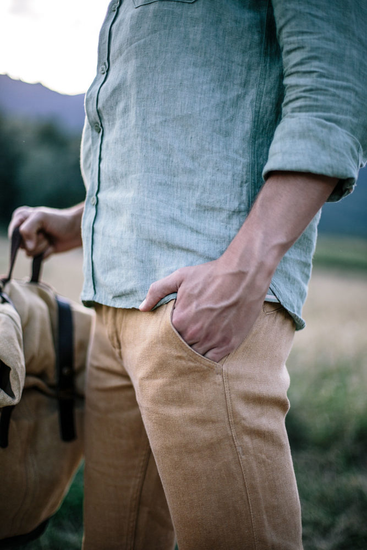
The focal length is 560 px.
Find the real distance, not the image one, between the shirt cuff at 315,152 and the surface at 174,0.

12.3 inches

From this vantage point, how far off is the shirt cuff?

27.8 inches

Please report the distance between the lens and the surface at 174,0.

31.6 inches

How far are the surface at 141,44 and the surface at 277,221 from each other?

13.1 inches

Looking at this photo, what's the depth of the surface at 277,221?

28.8 inches

